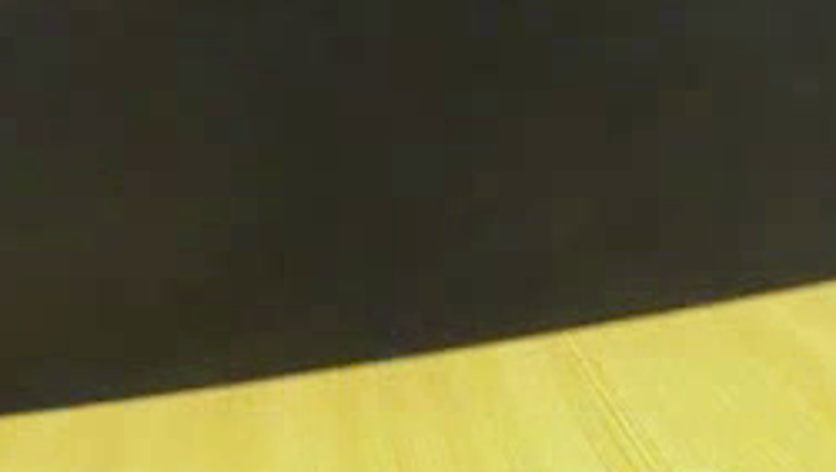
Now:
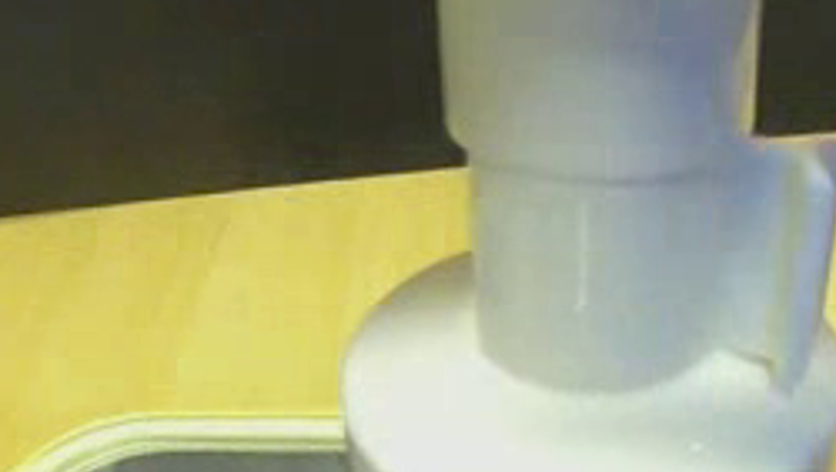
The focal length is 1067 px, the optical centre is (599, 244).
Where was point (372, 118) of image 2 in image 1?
[134, 343]
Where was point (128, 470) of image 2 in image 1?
out of view
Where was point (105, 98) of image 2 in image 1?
out of view
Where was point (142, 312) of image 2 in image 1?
out of view
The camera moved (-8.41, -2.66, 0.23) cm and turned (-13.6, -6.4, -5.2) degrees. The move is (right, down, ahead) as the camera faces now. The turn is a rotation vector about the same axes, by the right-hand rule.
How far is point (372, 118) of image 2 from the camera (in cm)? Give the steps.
Match in image 1: (134, 343)
Lens distortion: too large to triangulate
Depth ≈ 64.7 cm
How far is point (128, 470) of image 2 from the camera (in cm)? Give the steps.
Match in image 1: out of view, so can't triangulate
Depth ≈ 39.2 cm
